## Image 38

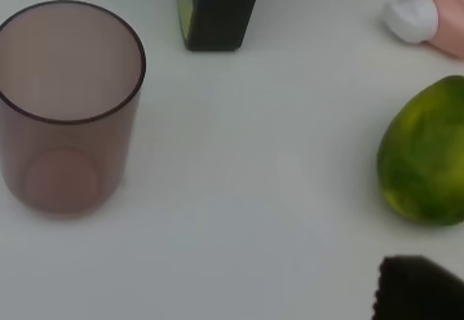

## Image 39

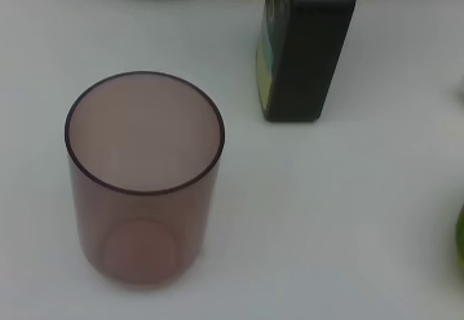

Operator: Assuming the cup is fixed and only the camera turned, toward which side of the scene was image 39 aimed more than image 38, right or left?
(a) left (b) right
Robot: a
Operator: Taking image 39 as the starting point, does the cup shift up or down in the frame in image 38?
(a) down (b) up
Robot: b
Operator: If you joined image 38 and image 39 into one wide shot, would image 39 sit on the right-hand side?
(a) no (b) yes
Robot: a
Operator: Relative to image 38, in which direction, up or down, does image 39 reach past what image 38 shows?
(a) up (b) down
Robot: a
